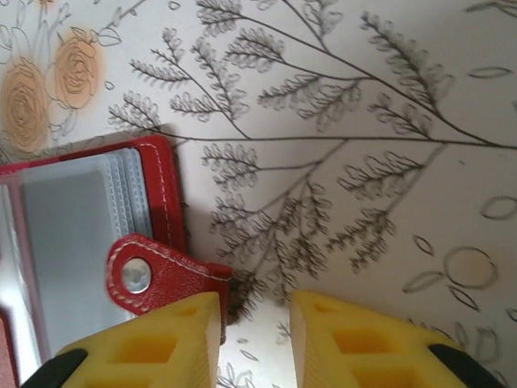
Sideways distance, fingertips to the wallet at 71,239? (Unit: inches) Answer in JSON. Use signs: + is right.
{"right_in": -2.5}

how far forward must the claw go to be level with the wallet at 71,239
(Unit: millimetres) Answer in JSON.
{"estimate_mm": 34}

